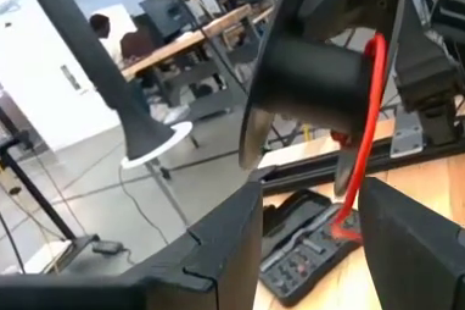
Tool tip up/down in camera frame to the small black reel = up
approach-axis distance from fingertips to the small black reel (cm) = 4.4
